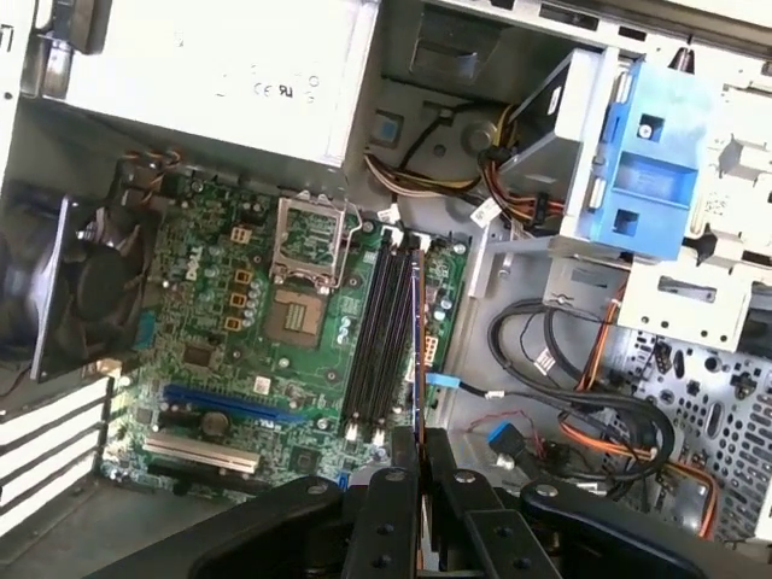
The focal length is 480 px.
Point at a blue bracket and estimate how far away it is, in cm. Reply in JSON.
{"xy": [647, 165], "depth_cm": 21.6}
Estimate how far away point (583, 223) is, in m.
0.222
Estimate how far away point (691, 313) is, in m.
0.225
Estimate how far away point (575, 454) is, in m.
0.374
